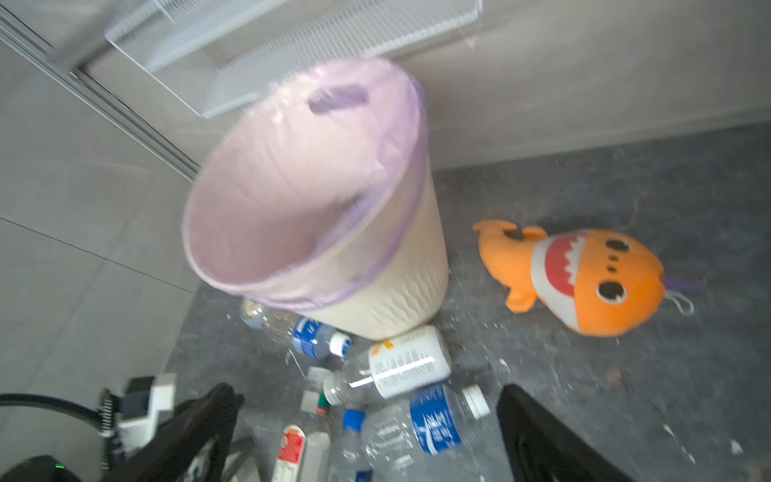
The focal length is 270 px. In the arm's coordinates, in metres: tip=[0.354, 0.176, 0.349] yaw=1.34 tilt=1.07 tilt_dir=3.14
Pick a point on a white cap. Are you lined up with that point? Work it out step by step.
White cap: pixel (472, 392)
Going straight down, the gripper lands at: (457, 413)
Offset right in the image ≈ 0.021 m
Offset up in the image ≈ 0.021 m
Image right, in the arm's axes = (cos(yaw), sin(yaw)) = (cos(1.34), sin(1.34)) = (0.229, 0.973)
Image up, in the arm's axes = (-sin(yaw), cos(yaw)) = (-0.973, 0.229)
Move = offset right × image right + offset up × image up = 0.021 × (0.229, 0.973) + 0.021 × (-0.973, 0.229) = (-0.016, 0.025) m
Target = tip + move = (0.354, 0.176) + (-0.016, 0.025) = (0.338, 0.201) m
Length of the move = √((-0.016)² + 0.025²) = 0.030 m
Lined up (within 0.02 m)? 0.030 ≥ 0.02, so no
